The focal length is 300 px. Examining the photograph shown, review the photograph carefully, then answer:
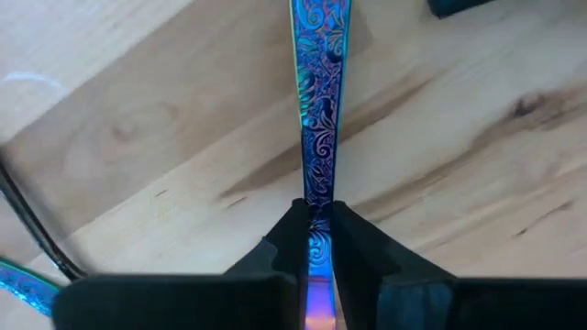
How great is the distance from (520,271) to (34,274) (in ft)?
0.74

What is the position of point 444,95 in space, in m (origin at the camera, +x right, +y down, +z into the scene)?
(0.057, -0.026, 0.111)

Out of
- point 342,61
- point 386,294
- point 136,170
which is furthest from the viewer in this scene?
point 136,170

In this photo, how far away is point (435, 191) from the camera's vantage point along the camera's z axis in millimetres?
124

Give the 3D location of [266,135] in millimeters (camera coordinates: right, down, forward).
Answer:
(-10, -11, 117)

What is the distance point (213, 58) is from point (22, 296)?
14.5cm

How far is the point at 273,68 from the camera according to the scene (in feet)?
0.36

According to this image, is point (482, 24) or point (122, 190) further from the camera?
point (122, 190)

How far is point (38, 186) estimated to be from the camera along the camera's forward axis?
12.5cm

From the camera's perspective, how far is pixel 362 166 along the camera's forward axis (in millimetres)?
121

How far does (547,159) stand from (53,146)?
0.651 feet

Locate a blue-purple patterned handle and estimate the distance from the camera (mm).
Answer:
[317,109], 102 mm

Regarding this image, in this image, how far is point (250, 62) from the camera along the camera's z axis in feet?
0.35

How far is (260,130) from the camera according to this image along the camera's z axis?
0.382 ft

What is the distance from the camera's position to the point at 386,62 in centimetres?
10.8

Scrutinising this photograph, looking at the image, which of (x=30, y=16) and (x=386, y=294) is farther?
(x=30, y=16)

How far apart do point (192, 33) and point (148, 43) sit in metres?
0.02

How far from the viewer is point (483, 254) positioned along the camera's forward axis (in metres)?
0.14
